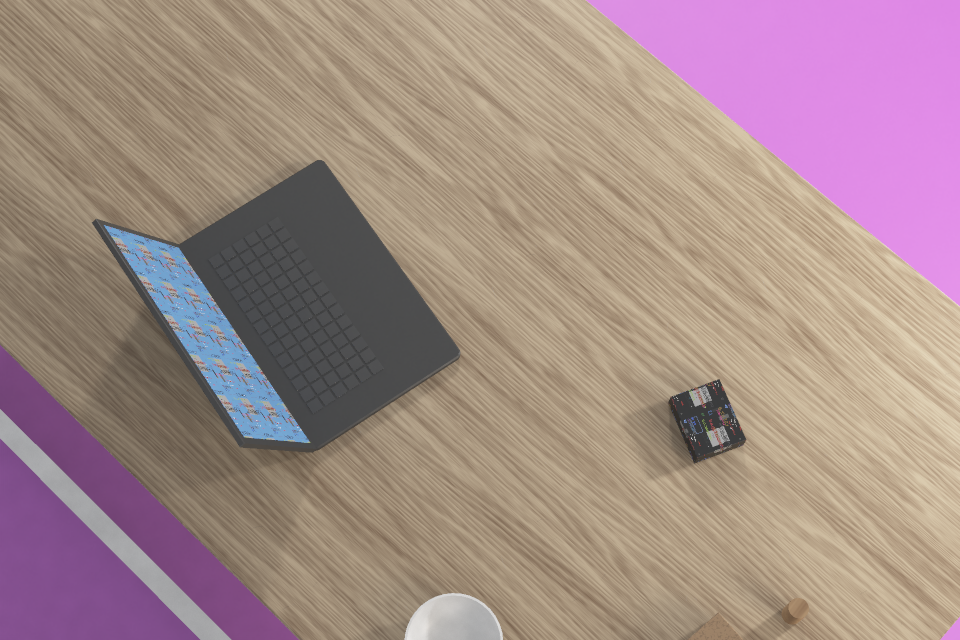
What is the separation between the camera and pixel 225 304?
2.23m

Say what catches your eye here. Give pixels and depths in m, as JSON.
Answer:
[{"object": "box", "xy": [707, 421], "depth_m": 2.166}, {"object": "laptop", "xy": [288, 313], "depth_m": 2.229}]

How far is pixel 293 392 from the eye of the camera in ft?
7.20

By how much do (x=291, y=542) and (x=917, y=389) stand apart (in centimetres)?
85.0

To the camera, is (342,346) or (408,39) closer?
(342,346)

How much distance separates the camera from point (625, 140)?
2.33 metres

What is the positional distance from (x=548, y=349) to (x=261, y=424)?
16.16 inches

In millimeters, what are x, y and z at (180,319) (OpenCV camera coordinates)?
(-372, -1, 2067)

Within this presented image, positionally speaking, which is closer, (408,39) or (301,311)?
(301,311)

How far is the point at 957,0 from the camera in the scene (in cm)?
310.8

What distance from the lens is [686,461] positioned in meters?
2.18

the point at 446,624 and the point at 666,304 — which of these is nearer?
the point at 446,624

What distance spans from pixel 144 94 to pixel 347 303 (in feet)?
1.42

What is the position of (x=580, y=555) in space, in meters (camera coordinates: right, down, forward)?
(0.129, 0.302, 2.136)

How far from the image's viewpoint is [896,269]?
2270mm

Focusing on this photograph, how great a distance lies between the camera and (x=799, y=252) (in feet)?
7.47

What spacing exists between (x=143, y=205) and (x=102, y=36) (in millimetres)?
273

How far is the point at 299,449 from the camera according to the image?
212.3cm
